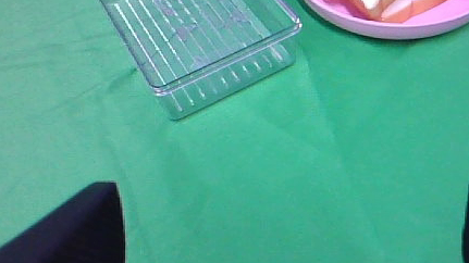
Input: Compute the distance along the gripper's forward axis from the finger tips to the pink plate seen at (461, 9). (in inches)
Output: 15.3
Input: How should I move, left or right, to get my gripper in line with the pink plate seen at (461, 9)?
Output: right
